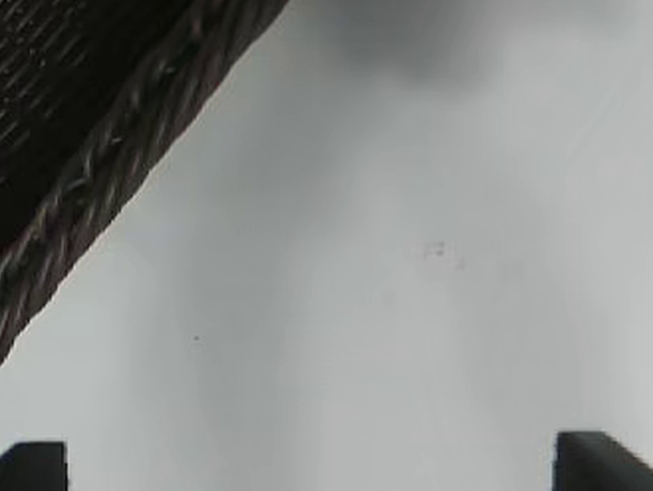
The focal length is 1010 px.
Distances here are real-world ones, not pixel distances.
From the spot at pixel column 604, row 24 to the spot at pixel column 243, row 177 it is 5 inches.
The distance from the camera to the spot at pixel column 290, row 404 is 13 inches.
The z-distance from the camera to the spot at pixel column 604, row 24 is 11 inches.
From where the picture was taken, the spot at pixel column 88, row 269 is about 14 inches away.
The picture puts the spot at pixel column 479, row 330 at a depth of 12 inches.
